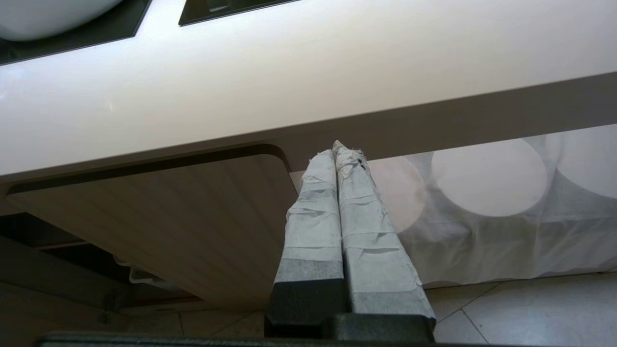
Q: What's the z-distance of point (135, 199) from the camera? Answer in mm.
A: I'd say 436 millimeters.
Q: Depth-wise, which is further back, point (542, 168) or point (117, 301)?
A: Point (117, 301), by depth.
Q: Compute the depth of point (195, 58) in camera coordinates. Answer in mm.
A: About 449 millimeters from the camera.
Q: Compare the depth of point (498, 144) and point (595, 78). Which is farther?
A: Point (498, 144) is further away.
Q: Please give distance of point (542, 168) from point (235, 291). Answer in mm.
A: 846 millimeters or so.
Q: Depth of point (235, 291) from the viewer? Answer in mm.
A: Maybe 875 millimeters.
